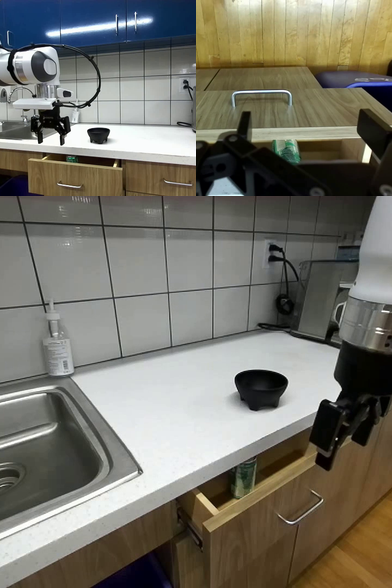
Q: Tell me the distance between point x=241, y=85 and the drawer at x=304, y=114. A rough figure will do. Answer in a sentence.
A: I'd say 0.47 meters.
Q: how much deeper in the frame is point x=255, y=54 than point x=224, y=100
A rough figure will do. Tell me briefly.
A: Approximately 0.66 meters.
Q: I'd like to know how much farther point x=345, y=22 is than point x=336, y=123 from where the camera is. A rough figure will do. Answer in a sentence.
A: Point x=345, y=22 is 0.72 meters farther back.
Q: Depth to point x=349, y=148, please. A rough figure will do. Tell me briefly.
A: Depth: 0.41 meters.
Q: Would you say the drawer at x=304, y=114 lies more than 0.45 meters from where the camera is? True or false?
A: false
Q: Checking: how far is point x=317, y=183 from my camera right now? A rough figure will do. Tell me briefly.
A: 0.07 meters.
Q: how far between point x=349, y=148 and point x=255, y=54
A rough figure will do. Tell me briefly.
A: About 0.77 meters.
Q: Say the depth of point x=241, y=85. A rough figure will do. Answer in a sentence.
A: The depth is 0.75 meters.
